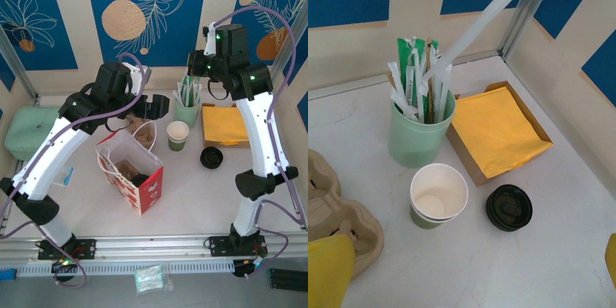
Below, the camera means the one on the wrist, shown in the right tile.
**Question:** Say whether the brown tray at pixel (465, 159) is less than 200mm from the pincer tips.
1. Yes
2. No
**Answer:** 2

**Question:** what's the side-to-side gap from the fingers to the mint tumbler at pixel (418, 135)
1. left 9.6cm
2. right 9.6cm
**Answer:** 1

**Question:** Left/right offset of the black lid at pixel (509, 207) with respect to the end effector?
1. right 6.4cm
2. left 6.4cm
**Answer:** 1

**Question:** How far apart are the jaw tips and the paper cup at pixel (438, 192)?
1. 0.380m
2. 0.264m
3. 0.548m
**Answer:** 1

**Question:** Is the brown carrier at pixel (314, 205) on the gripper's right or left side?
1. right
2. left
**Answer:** 2

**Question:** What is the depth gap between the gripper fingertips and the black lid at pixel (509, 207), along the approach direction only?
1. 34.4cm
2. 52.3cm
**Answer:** 1

